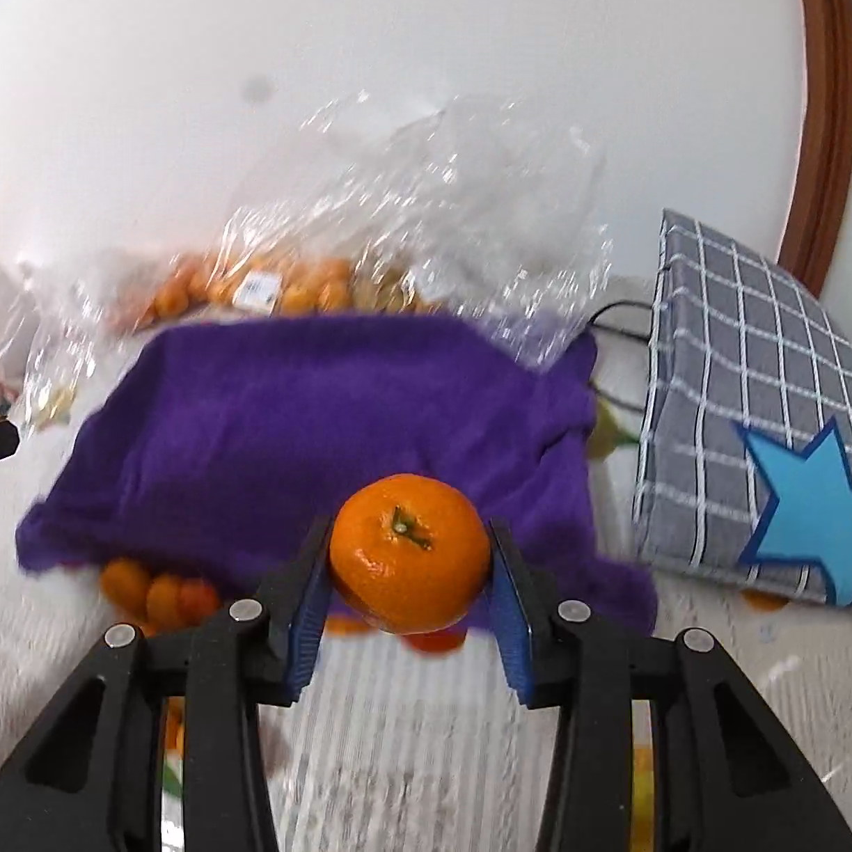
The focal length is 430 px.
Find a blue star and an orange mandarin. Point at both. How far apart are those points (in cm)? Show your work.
Blue star: pixel (777, 449), depth ≈ 21.3 cm
Orange mandarin: pixel (410, 551), depth ≈ 10.1 cm
Offset in the image plane ≈ 25.3 cm
Depth offset = 21.3 − 10.1 = 11.2 cm
Distance = √(offset in the image plane² + depth offset²) = √(25.3² + 11.2²) = 27.7 cm
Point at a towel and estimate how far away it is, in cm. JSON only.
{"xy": [332, 421], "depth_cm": 28.7}
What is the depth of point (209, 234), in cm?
47.1
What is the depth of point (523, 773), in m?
0.13
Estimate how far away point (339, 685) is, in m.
0.17
